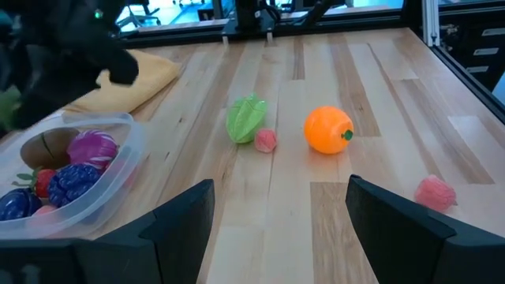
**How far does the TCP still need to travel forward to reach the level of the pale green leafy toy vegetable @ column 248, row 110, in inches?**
Roughly 9.2 inches.

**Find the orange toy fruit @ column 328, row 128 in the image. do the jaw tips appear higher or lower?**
Lower.

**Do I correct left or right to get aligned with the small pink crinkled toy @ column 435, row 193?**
Right.

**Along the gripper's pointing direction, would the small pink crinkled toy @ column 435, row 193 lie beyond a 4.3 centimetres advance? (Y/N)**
Y.

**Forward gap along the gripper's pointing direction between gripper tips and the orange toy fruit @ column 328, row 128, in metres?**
Roughly 0.176 metres.

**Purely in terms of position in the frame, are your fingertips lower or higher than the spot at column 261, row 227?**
Higher.

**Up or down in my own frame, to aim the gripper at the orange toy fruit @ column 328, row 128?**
Down.

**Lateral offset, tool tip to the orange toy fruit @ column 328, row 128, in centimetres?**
7.1 centimetres to the right.

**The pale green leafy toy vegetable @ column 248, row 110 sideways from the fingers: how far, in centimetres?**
2.0 centimetres to the left.

